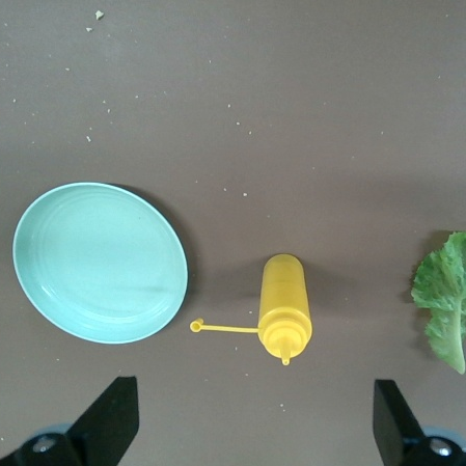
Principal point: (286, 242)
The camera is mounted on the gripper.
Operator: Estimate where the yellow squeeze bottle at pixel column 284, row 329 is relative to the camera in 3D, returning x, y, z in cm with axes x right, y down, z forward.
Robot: (-0.1, 7.3, 33.7)
